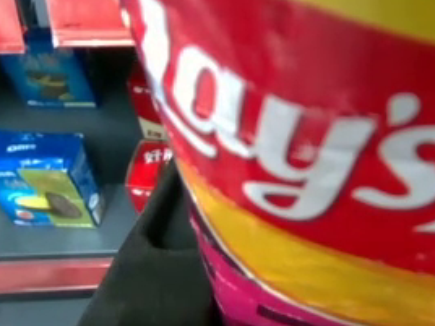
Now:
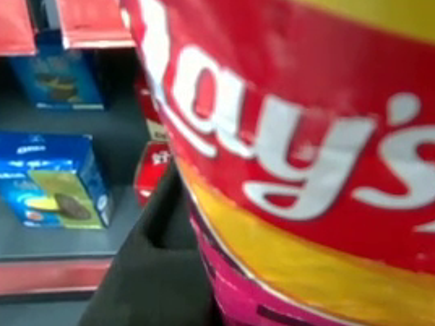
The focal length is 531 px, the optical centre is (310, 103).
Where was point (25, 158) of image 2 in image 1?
[15, 156]
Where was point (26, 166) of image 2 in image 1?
[17, 164]
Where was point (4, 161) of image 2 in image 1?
out of view
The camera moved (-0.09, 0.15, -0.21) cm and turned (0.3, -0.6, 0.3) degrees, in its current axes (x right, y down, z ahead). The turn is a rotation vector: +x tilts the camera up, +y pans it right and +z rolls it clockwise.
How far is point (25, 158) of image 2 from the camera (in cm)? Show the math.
Match in image 1: (15, 156)
Lens distortion: small
Without the rotation = (15, 156) rotated by (-0.3, 0.6, -0.3) degrees = (22, 160)
Shift in x = 22 - 25 = -3 px, too small to triangulate
Depth: about 39.0 cm
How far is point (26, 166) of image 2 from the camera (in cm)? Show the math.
Match in image 1: (17, 164)
Lens distortion: small
Without the rotation = (17, 164) rotated by (-0.3, 0.6, -0.3) degrees = (24, 168)
Shift in x = 24 - 26 = -2 px, too small to triangulate
Depth: about 38.8 cm
